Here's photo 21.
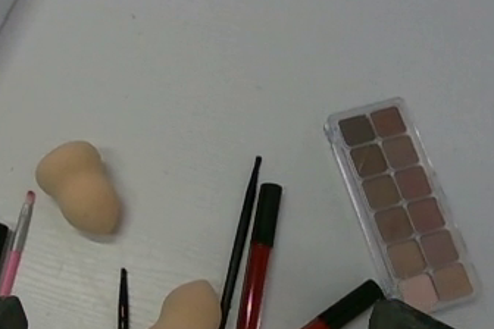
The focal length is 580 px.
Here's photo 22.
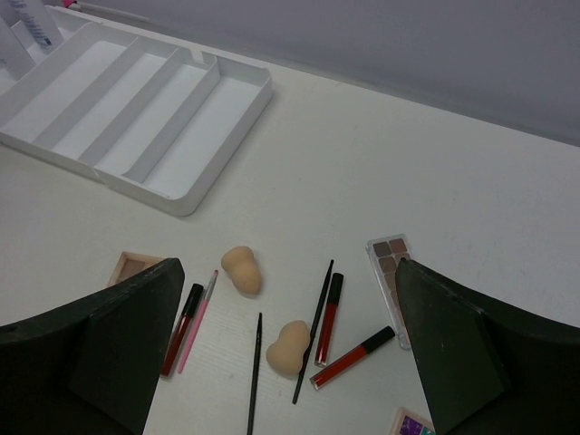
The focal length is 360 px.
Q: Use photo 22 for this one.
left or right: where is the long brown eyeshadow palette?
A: right
